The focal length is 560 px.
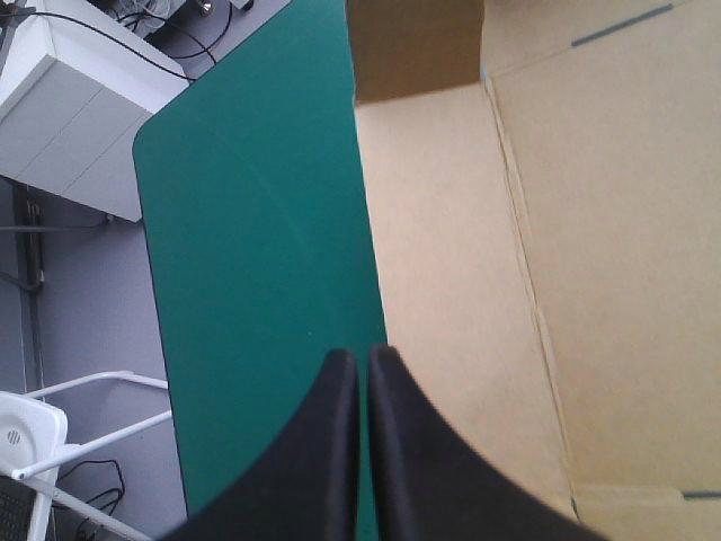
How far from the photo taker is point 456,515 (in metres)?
0.062

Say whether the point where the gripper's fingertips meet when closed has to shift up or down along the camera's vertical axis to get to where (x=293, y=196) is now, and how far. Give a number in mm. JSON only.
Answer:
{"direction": "up", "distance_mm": 75}

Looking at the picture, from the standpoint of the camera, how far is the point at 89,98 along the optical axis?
138.2cm

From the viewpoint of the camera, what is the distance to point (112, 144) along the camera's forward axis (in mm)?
1519

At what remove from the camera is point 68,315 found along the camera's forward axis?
1.872 meters

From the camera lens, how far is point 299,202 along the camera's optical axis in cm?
52.0

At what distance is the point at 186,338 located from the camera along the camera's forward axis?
21.75 inches

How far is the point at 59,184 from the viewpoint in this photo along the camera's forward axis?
1.548 meters

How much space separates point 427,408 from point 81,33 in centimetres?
160.0

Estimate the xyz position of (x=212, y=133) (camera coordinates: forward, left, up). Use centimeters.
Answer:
(60.9, 15.7, 11.9)

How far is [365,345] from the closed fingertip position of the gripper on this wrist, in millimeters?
330

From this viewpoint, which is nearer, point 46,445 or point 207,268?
point 207,268

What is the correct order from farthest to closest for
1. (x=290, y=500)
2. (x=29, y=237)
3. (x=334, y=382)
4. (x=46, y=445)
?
1. (x=29, y=237)
2. (x=46, y=445)
3. (x=334, y=382)
4. (x=290, y=500)

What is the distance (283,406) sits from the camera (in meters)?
0.473

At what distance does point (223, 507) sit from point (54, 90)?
4.891ft

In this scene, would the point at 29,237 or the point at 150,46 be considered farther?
the point at 29,237

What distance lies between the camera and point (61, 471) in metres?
1.704

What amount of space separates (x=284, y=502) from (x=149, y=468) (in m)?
1.679

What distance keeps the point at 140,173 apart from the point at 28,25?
95.4 centimetres

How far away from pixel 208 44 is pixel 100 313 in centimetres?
92.7

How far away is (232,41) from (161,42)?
0.349m

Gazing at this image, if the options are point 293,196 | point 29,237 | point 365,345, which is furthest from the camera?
point 29,237

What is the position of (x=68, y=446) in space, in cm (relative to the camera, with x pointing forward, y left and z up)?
(118.5, 60.6, -43.1)

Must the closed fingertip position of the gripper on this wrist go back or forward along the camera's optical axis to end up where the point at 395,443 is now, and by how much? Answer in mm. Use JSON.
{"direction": "back", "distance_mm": 40}

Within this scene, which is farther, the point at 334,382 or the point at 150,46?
the point at 150,46

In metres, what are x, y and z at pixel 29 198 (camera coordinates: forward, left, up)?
(2.161, 1.252, 0.167)

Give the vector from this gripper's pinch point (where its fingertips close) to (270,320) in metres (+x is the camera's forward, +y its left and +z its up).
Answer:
(0.383, 0.078, -0.039)
